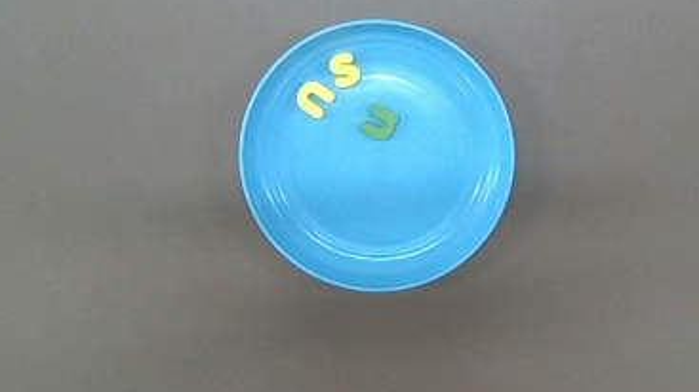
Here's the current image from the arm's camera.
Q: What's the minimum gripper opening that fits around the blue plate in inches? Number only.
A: 7.8
